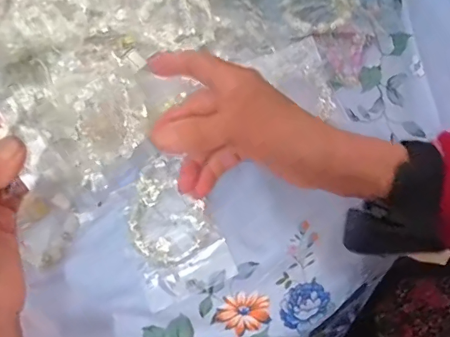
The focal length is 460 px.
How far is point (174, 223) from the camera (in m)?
0.348
